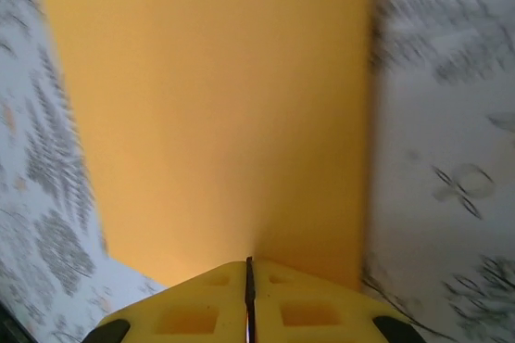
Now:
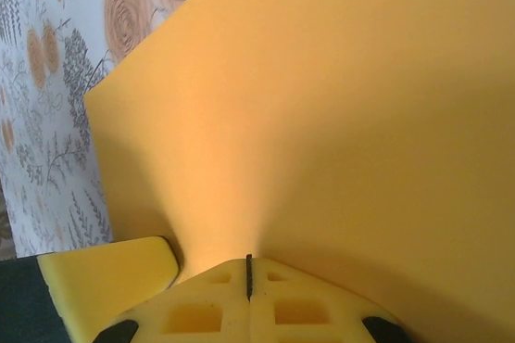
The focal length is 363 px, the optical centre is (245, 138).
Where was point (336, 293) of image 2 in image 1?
on the gripper
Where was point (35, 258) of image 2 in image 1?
moved
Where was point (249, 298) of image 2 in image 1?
on the gripper
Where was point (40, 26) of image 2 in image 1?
out of view
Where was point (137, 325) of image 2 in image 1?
on the gripper
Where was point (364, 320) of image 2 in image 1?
on the gripper
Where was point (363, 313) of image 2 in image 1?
on the gripper
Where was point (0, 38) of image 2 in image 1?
out of view
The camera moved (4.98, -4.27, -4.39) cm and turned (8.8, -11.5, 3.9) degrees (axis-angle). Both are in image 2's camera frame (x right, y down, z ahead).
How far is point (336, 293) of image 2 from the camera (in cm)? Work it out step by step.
Same point in image 1: it moves with the camera, so can't triangulate
Estimated depth ≈ 7.1 cm
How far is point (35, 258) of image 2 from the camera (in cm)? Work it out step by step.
Same point in image 1: it moved, so can't triangulate
Estimated depth ≈ 10.8 cm
